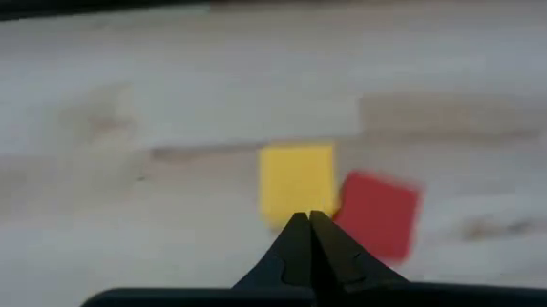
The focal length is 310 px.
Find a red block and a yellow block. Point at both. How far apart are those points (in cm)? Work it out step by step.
Red block: pixel (377, 214), depth ≈ 12.3 cm
Yellow block: pixel (296, 181), depth ≈ 12.9 cm
Difference across the image ≈ 3.5 cm
Depth difference = 12.9 - 12.3 = 0.6 cm
Total distance = sqrt(difference across the image^2 + depth difference^2) = sqrt(3.5^2 + 0.6^2) = 3.6 cm
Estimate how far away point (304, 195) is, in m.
0.126
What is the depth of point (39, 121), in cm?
18.1
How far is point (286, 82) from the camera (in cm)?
17.8
